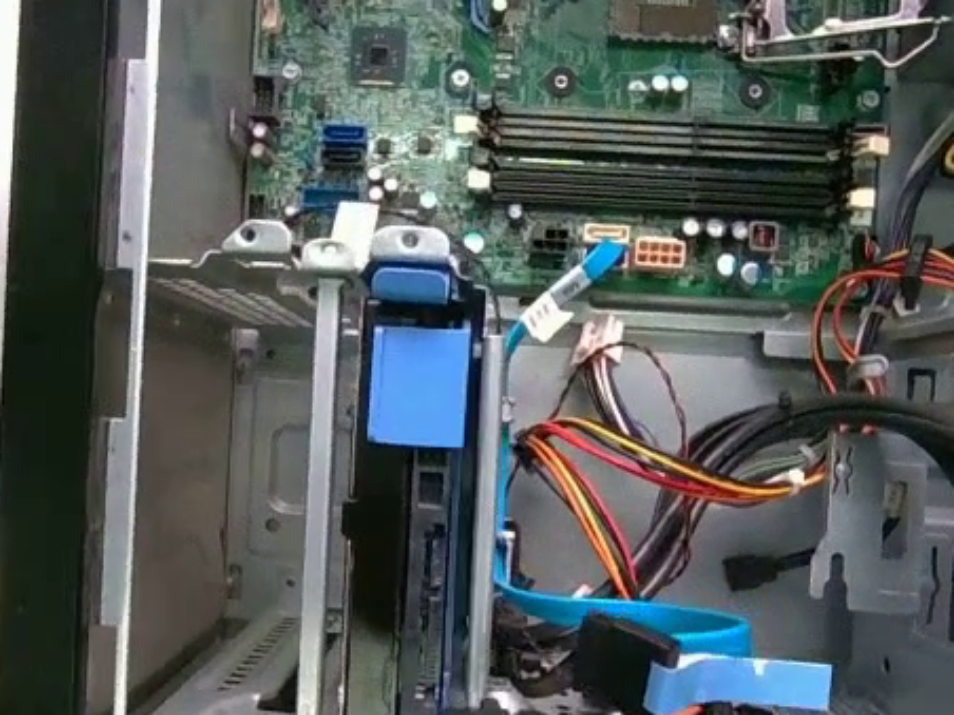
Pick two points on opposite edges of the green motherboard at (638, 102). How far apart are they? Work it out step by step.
Real size ~ 24.0 cm
Endpoints: (259, 98), (886, 106)
Size in pixels = sqrt((886 - 259)**2 + (106 - 98)**2) = 627 px
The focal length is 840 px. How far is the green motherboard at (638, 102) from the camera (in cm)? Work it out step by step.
Distance = focal length * real size / size in pixels = 840 * 24.0 / 627 = 32.2 cm
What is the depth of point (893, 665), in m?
0.29
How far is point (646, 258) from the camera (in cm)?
31.4
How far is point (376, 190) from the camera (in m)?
0.31
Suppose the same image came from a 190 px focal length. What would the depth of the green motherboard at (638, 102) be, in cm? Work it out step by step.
Distance = focal length * real size / size in pixels = 190 * 24.0 / 627 = 7.3 cm
